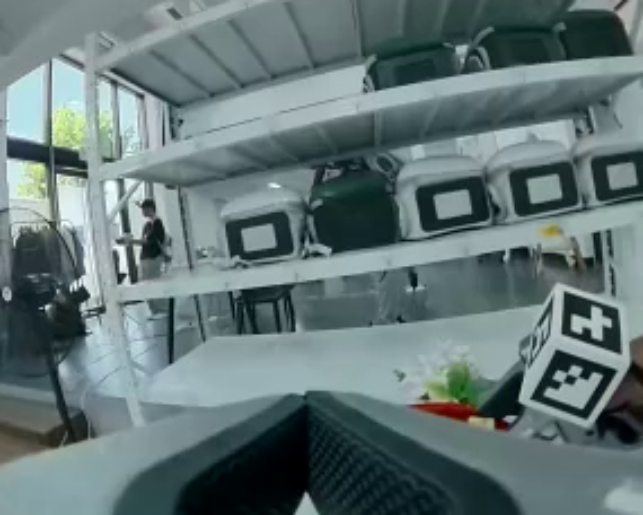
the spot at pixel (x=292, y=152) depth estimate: 130cm
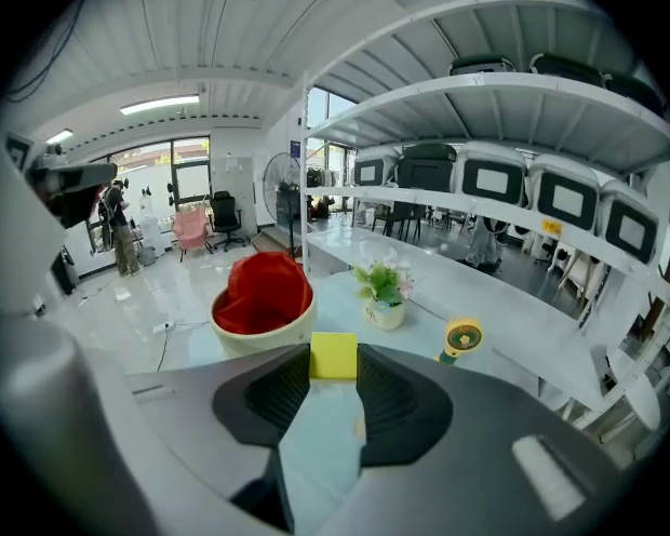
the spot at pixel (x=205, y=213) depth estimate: 264cm
